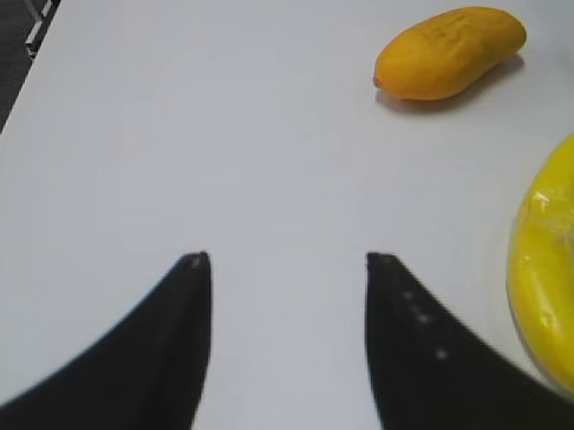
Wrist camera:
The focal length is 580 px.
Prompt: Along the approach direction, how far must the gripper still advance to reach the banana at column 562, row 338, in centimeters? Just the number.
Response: 12.5

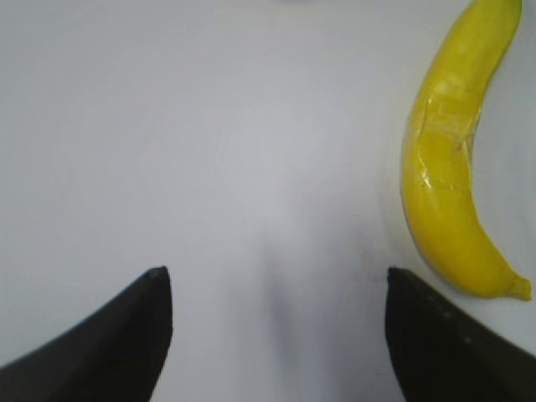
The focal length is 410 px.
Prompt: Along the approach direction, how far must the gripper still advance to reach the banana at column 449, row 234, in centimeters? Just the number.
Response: 7.5

